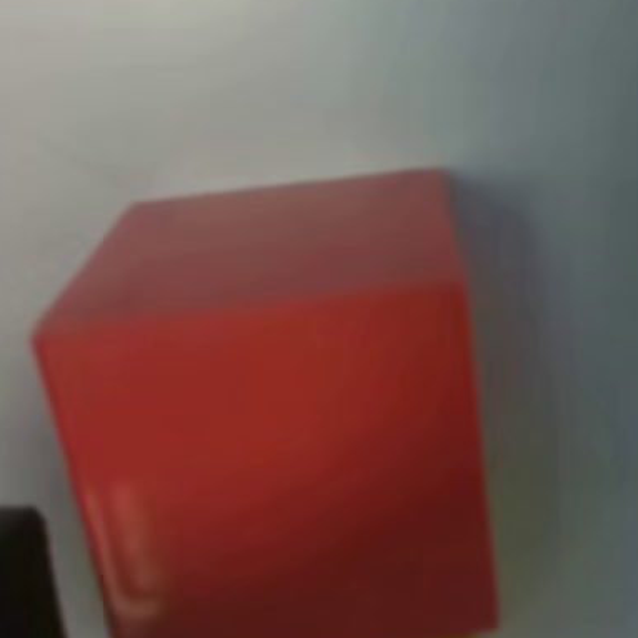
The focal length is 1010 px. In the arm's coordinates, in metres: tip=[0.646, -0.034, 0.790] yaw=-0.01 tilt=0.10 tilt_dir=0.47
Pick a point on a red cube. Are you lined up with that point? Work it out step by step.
Red cube: pixel (280, 417)
Spot straight below the gripper: (447, 535)
Gap right in the picture ≈ -0.019 m
Gap up in the picture ≈ 0.020 m
Picture right, in the arm's axes = (cos(yaw), sin(yaw)) = (cos(-0.01), sin(-0.01)) = (1.000, -0.010)
Picture up, in the arm's axes = (-sin(yaw), cos(yaw)) = (0.010, 1.000)
Move = gap right × picture right + gap up × picture up = -0.019 × (1.000, -0.010) + 0.020 × (0.010, 1.000) = (-0.019, 0.020) m
New position = tip + move = (0.646, -0.034) + (-0.019, 0.020) = (0.627, -0.014) m
Distance to move = √((-0.019)² + 0.020²) = 0.028 m
Lined up (within 0.02 m)? 0.028 ≥ 0.02, so no
